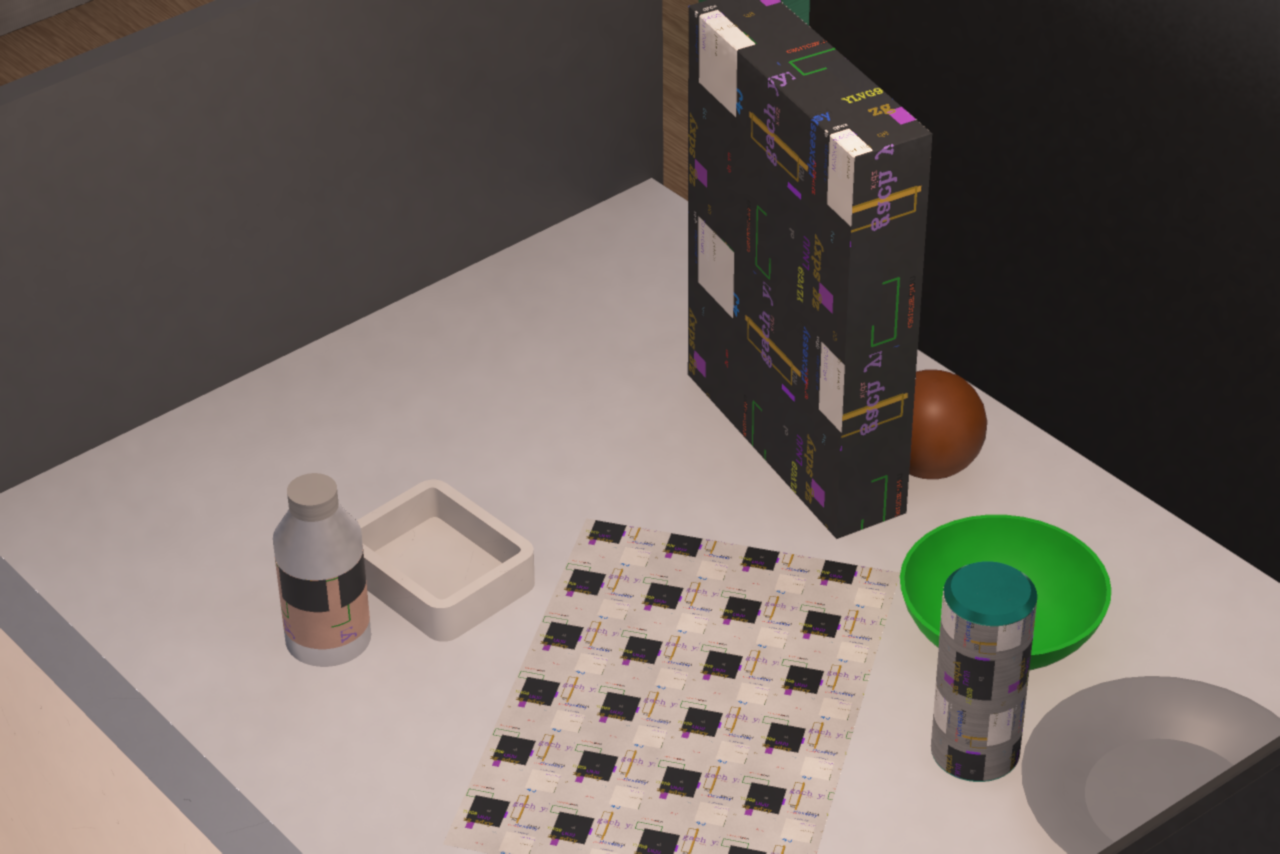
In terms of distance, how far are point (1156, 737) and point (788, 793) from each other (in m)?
0.225

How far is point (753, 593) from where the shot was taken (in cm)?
175.1

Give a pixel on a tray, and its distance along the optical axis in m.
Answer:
(443, 560), 1.774 m

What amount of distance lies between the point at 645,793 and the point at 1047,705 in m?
0.254

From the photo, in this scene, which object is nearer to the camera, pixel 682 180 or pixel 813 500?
pixel 813 500

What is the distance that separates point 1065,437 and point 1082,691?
0.531 meters

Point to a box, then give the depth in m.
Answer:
(805, 257), 1.702 m

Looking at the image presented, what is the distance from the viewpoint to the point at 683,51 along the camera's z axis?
341.7cm

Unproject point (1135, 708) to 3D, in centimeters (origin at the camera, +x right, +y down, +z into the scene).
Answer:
(29.7, 16.9, 165.0)

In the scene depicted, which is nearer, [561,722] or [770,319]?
[561,722]

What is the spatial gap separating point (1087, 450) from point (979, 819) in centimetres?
60.2

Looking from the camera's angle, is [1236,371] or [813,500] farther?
[1236,371]

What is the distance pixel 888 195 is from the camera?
5.363ft

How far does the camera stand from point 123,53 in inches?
68.06

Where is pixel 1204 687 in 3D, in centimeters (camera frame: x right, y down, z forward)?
(34.0, 15.7, 165.5)

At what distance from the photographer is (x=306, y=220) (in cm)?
190.0

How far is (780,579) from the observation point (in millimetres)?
1761

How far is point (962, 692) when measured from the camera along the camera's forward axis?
1.575 m

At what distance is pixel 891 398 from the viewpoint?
173.8 cm
